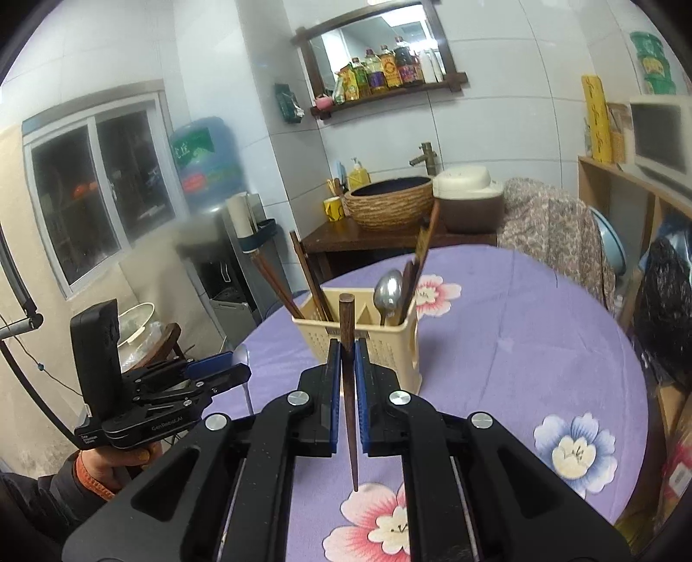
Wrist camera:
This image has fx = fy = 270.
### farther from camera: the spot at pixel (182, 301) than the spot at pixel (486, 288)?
yes

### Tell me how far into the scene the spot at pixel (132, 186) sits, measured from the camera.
0.894 m

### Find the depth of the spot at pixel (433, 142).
1.061 m

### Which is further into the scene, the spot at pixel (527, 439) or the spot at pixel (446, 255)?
the spot at pixel (446, 255)

